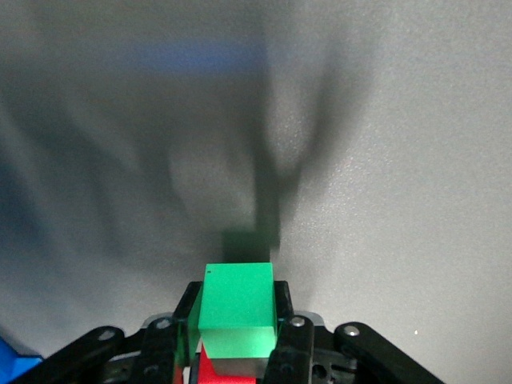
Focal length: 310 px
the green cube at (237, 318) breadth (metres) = 0.03
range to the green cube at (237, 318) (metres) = 0.14
